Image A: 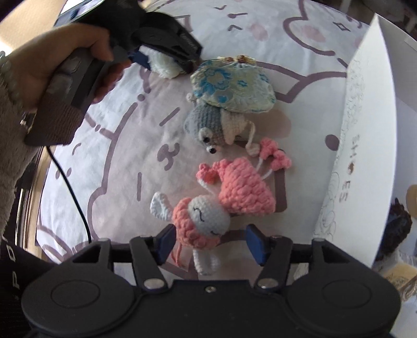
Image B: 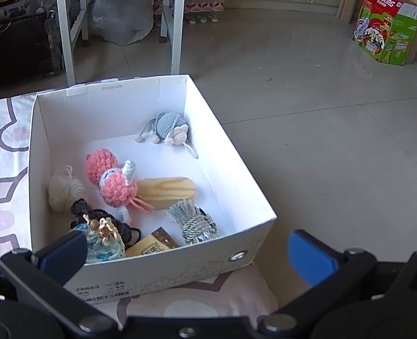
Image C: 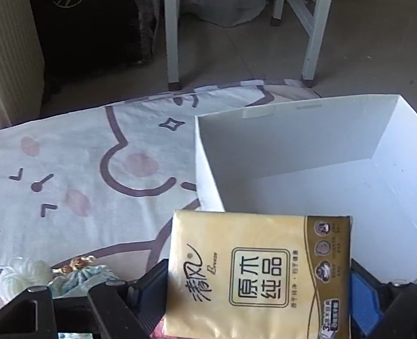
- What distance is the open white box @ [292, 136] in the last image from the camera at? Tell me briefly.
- Estimated at 39.4 cm.
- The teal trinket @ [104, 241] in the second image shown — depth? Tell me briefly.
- Around 32.6 cm.
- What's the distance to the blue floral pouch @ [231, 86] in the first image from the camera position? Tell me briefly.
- About 16.6 cm from the camera.
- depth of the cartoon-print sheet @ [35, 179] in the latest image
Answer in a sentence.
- It's about 41.4 cm away.
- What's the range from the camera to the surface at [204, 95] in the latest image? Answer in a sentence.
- That's 53.1 cm.
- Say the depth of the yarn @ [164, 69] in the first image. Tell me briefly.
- 22.4 cm or so.
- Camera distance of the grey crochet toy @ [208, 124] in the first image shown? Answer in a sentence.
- It's 17.6 cm away.
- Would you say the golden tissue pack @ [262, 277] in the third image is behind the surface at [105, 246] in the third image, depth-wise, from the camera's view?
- no
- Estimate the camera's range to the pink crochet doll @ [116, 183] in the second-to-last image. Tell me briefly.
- Roughly 39.6 cm.
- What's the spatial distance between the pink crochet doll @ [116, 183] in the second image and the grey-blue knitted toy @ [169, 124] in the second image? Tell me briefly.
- 18.0 cm
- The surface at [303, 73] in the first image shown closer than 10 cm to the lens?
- no
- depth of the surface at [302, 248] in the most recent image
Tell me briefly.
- Maybe 11.6 cm.
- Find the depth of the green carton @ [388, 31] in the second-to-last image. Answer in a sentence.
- It's 129.0 cm away.
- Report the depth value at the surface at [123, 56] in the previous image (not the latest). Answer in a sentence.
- The surface at [123, 56] in the previous image (not the latest) sits about 109.8 cm away.
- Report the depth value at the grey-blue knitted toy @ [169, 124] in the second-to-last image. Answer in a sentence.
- I'd estimate 53.9 cm.
